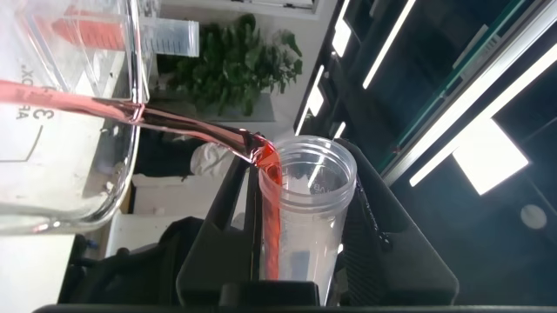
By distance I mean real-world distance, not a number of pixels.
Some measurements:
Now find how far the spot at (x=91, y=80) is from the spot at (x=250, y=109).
approx 305 cm
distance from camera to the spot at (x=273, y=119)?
353 cm.
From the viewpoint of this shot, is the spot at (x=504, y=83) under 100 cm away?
no
